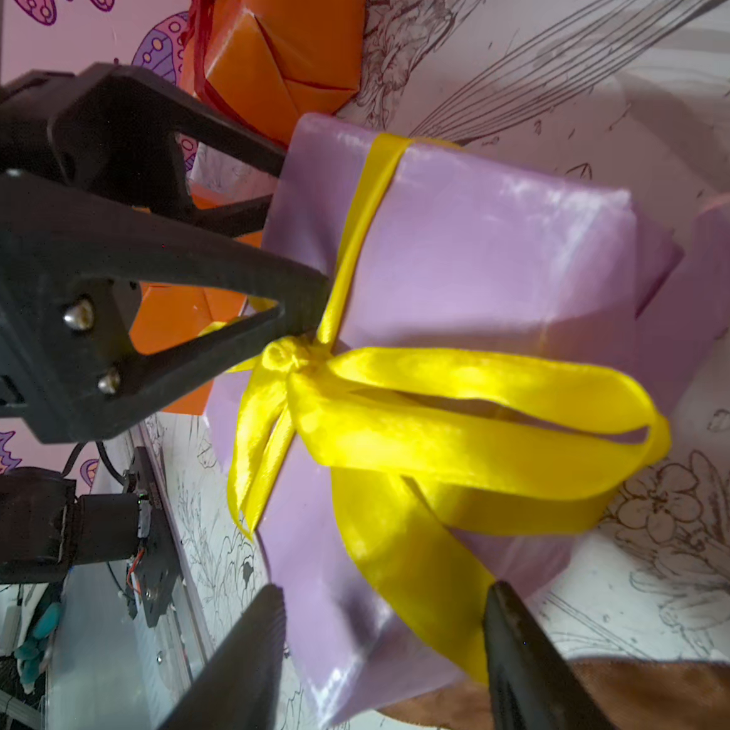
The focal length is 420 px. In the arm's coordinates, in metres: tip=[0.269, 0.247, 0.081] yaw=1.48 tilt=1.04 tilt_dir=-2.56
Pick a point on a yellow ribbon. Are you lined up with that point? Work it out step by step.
Yellow ribbon: pixel (427, 468)
Where the gripper would land if lowered vertically: (383, 609)
Error right in the picture ~ 0.022 m
Error up in the picture ~ 0.028 m
Picture right, in the arm's axes = (cos(yaw), sin(yaw)) = (cos(1.48), sin(1.48)) = (0.091, 0.996)
Picture up, in the arm's axes = (-sin(yaw), cos(yaw)) = (-0.996, 0.091)
Move = error right * picture right + error up * picture up = 0.022 * (0.091, 0.996) + 0.028 * (-0.996, 0.091) = (-0.026, 0.024) m
Target = tip + move = (0.269, 0.247) + (-0.026, 0.024) = (0.243, 0.271) m
Length of the move = sqrt((-0.026)**2 + 0.024**2) = 0.035 m
Lined up (within 0.02 m)? 0.035 >= 0.02, so no
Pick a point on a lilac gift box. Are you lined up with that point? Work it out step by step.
Lilac gift box: pixel (511, 259)
Where the gripper would land if lowered vertically: (383, 609)
Error right in the picture ~ 0.039 m
Error up in the picture ~ 0.066 m
Picture right, in the arm's axes = (cos(yaw), sin(yaw)) = (cos(1.48), sin(1.48)) = (0.091, 0.996)
Picture up, in the arm's axes = (-sin(yaw), cos(yaw)) = (-0.996, 0.091)
Move = error right * picture right + error up * picture up = 0.039 * (0.091, 0.996) + 0.066 * (-0.996, 0.091) = (-0.062, 0.045) m
Target = tip + move = (0.269, 0.247) + (-0.062, 0.045) = (0.207, 0.292) m
Length of the move = sqrt((-0.062)**2 + 0.045**2) = 0.077 m
Lined up (within 0.02 m)? 0.077 >= 0.02, so no
